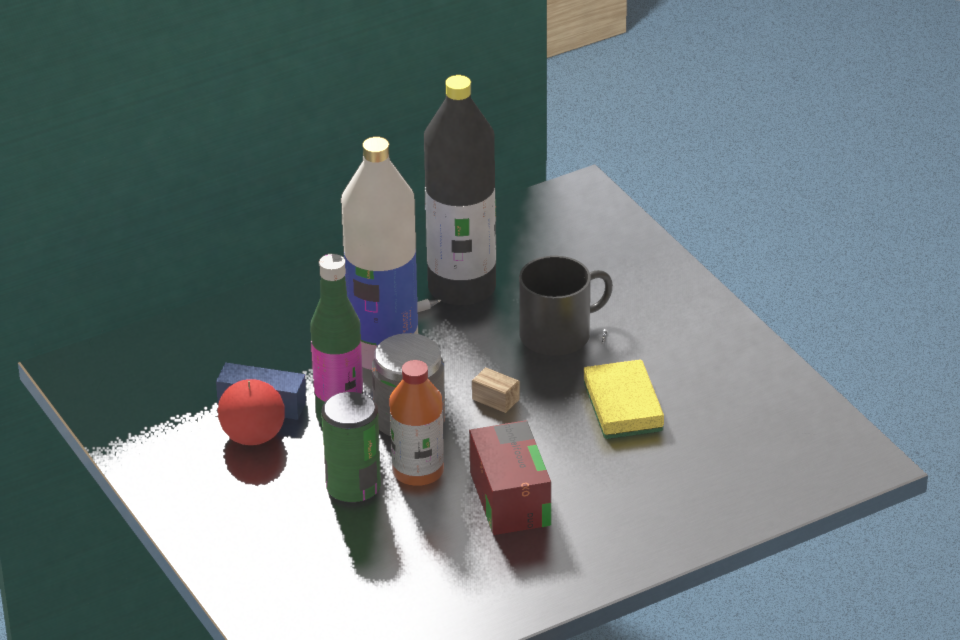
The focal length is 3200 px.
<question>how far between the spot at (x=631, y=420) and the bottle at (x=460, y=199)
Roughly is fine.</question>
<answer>0.4 m</answer>
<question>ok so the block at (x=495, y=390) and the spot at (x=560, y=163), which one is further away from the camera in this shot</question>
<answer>The spot at (x=560, y=163)</answer>
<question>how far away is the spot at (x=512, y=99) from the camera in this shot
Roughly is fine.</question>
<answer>4.4 m</answer>
